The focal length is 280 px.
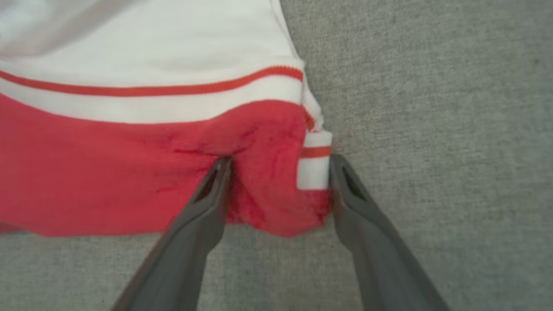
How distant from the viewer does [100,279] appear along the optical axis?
0.360 ft

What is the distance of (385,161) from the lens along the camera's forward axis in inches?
3.61

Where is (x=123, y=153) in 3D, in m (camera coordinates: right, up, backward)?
(-0.060, 0.001, -0.109)

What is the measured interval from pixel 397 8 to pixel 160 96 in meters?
0.095

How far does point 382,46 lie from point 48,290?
0.540 ft

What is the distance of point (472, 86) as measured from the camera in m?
0.090

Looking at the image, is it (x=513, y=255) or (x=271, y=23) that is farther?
(x=271, y=23)

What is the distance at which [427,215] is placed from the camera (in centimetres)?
8.7

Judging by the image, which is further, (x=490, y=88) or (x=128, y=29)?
(x=128, y=29)

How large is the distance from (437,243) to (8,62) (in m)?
0.190

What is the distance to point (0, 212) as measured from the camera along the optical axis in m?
0.118

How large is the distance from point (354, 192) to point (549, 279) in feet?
0.185

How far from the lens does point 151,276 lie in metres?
0.064

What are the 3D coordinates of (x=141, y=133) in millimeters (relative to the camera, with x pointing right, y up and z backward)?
(-53, 9, -109)

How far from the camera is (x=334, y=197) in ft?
0.287

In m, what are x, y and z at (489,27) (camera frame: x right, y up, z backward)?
(0.071, 0.043, -0.093)

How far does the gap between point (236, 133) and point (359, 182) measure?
4.3 cm

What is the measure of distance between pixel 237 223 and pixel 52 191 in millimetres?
82

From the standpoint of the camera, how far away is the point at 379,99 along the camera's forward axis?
9.6 centimetres

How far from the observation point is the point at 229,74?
10.4cm

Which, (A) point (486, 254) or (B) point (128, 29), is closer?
(A) point (486, 254)
